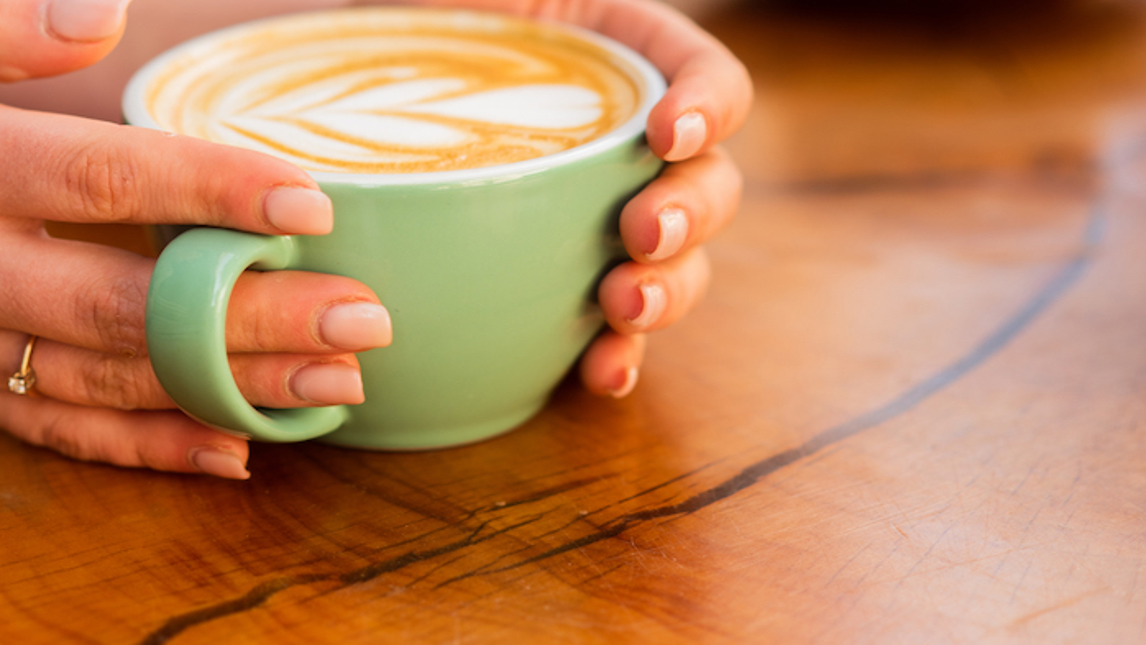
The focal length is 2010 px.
Input: what depth is the green ceramic mug at
Answer in centimeters. No need to be exact. Leave out the unit.
Output: 35
Input: Find the real distance, not the image one, between the point at [352, 205] and the point at [475, 41]. Answer in centimeters. No need to be exact. Leave out the unit.
Output: 8
Input: Need depth of the point at [475, 41] from the camera. Answer in centimeters. No need to be exact. Leave out the unit.
Output: 42
Input: Along the viewing direction, how far away is the point at [657, 411]? Answer in centimeters. No need to be exact. Leave out the unit.
Output: 39
